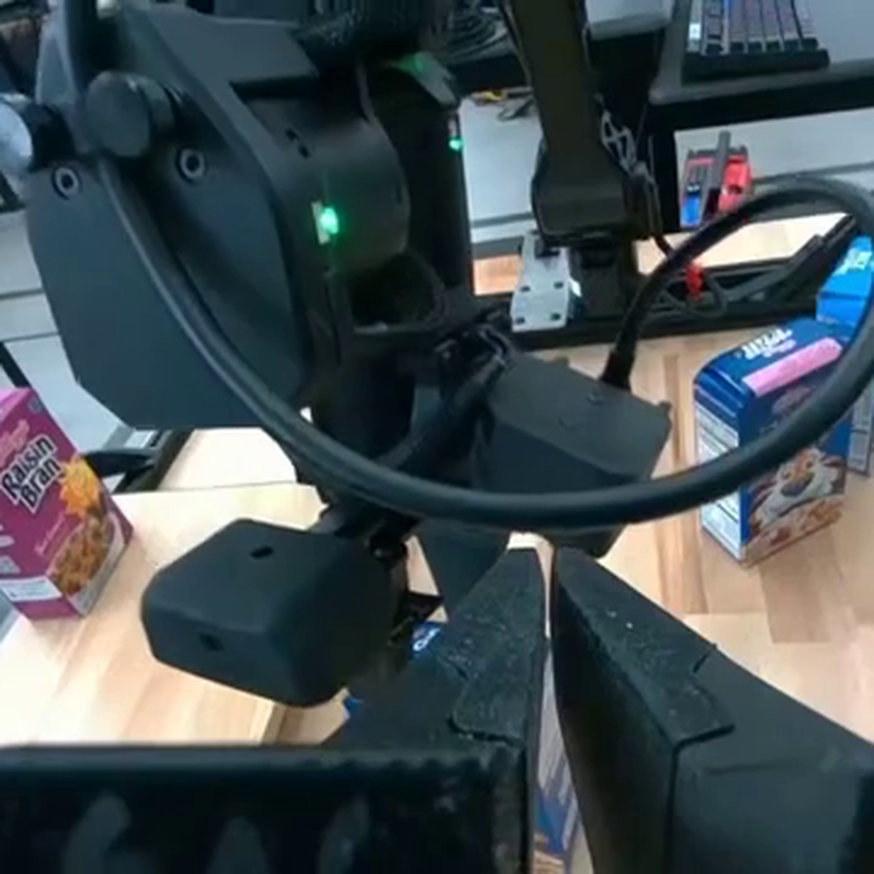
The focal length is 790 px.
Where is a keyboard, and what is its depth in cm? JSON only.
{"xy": [739, 40], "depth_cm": 89.6}
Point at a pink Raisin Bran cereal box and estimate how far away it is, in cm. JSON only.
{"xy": [6, 486], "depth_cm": 42.3}
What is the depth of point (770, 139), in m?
2.896
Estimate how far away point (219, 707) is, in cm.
39.7
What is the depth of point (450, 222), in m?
0.220
